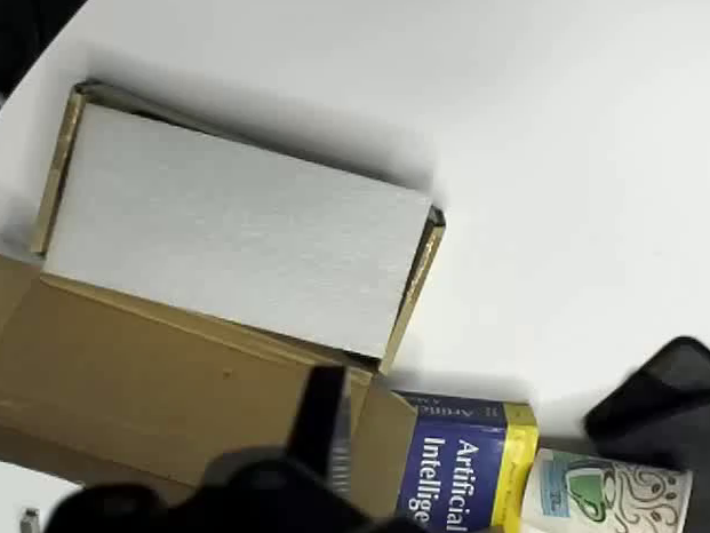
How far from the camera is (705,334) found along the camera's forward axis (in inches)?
24.99

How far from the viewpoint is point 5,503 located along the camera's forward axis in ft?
2.362

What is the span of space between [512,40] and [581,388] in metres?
0.274

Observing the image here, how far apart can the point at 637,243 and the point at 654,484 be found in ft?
0.581

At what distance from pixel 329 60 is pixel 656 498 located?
1.267ft

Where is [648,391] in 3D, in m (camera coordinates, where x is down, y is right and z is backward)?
(0.099, 0.232, -0.646)

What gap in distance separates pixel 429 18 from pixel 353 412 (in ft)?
0.908

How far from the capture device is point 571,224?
0.615 metres

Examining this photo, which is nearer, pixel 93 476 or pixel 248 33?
pixel 93 476

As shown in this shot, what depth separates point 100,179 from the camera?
56.5cm

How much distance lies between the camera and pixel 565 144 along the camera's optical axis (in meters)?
0.598

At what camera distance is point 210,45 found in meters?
0.591

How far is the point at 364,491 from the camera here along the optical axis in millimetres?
555

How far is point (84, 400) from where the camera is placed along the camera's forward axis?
21.83 inches

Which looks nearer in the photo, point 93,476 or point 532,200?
point 93,476

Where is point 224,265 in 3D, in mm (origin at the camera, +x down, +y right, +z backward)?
(0, -85, -561)

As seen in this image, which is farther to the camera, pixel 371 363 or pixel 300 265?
pixel 371 363

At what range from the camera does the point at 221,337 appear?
598mm

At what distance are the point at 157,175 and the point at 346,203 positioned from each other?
0.125 meters

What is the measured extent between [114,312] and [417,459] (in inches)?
9.71

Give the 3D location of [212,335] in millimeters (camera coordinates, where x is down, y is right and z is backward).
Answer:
(49, -100, -598)
